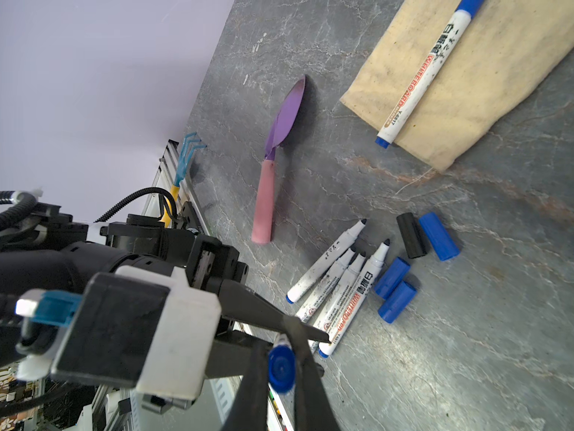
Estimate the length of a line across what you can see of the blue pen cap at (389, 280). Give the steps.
Real size: about 3.4 cm
Edges: (378, 295), (404, 261)
Size in the image = sqrt((404 - 378)^2 + (295 - 261)^2) = 43 px
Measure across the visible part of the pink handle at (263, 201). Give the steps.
Real size: about 9.9 cm
Edges: (260, 243), (268, 160)
Size in the image = sqrt((268 - 260)^2 + (243 - 160)^2) = 83 px
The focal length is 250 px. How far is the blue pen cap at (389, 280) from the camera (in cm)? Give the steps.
Distance from the camera = focal length * real size / size in the image = 250 * 3.4 / 43 = 19.8 cm
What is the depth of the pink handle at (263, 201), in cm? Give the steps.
Distance from the camera = focal length * real size / size in the image = 250 * 9.9 / 83 = 29.8 cm
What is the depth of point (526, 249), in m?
0.161
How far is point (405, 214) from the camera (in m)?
0.206
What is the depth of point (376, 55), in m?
0.249
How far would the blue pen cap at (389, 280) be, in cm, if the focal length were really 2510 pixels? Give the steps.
Distance from the camera = focal length * real size / size in the image = 2510 * 3.4 / 43 = 198.5 cm
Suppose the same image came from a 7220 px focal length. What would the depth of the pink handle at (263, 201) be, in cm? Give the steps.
Distance from the camera = focal length * real size / size in the image = 7220 * 9.9 / 83 = 861.2 cm
